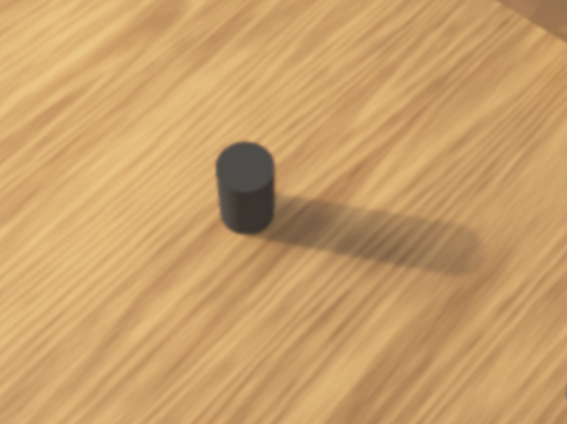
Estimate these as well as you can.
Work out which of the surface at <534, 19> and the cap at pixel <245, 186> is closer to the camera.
The cap at pixel <245, 186> is closer to the camera.
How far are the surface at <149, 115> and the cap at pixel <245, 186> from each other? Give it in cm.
Estimated: 6.1cm.
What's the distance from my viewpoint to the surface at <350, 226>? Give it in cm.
Somewhere near 25.7cm.
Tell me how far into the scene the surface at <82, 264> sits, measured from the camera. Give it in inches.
Roughly 9.8in from the viewpoint.
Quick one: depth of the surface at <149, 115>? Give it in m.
About 0.276m from the camera.
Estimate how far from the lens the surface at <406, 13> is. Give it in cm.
I'd say 30.0cm.
